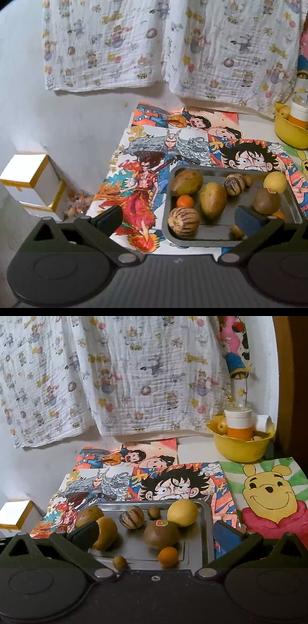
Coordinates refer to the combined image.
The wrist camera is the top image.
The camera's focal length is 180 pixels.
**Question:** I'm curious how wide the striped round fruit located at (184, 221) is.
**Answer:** 2.1 in

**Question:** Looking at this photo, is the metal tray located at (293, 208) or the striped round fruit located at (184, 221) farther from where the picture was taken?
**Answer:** the metal tray

